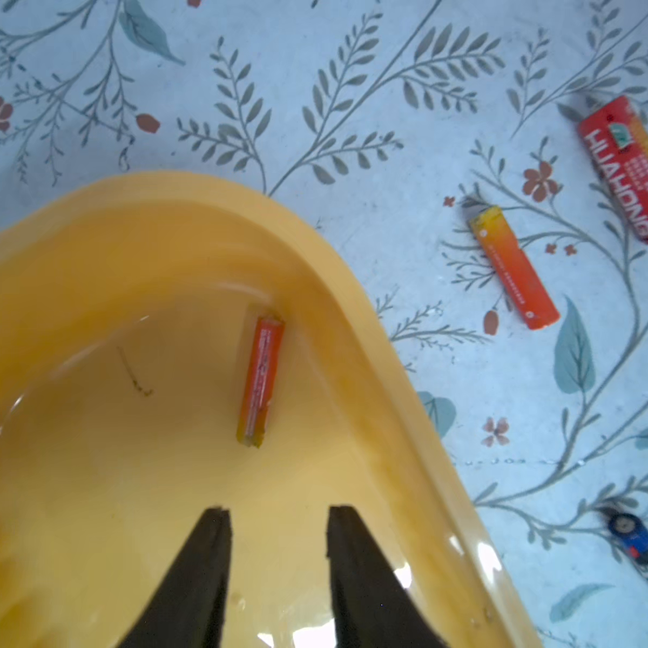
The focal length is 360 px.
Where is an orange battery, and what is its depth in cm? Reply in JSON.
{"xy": [498, 241], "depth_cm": 12.8}
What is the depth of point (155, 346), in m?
0.134
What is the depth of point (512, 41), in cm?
13.3
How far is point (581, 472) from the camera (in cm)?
13.1
